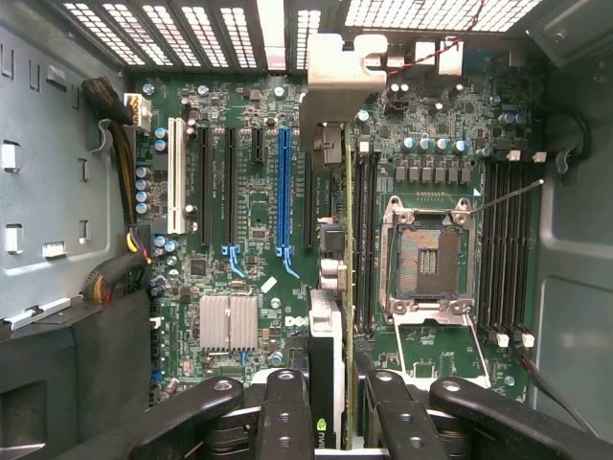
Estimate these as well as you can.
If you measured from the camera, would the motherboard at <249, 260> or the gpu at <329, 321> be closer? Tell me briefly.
The gpu, it seems.

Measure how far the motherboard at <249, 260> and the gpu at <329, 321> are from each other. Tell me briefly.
Around 17.0 cm.

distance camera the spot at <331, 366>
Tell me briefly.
Looks like 12.6 cm.

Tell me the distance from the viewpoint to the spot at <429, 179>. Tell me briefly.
Close to 29.7 cm.

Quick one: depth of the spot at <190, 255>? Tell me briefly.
Approximately 29.7 cm.

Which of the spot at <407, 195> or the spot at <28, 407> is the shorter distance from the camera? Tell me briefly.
That's the spot at <28, 407>.

